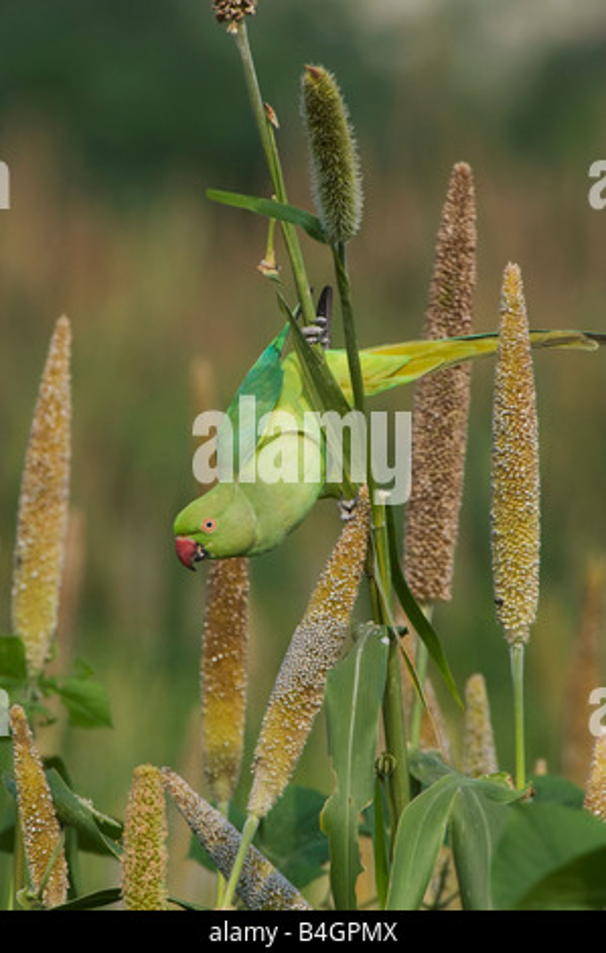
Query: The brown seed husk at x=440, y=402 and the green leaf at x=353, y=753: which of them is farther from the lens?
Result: I think the brown seed husk.
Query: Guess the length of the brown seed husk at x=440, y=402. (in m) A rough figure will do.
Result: Estimated 0.26 m.
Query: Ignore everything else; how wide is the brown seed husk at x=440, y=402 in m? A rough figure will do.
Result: Probably around 0.03 m.
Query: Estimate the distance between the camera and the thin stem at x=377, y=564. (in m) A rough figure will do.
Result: 1.09 m or so.
